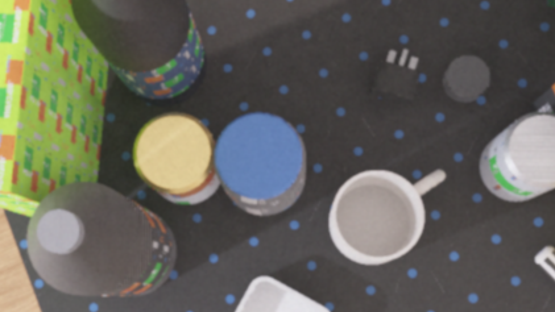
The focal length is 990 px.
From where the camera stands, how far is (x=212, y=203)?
3.253 ft

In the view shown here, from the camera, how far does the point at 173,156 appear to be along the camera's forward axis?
888 mm

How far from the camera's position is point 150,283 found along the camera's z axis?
0.909 meters

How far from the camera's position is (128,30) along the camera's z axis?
76.0 cm

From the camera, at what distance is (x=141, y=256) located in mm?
781

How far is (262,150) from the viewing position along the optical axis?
0.856 meters

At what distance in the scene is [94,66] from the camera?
3.115ft
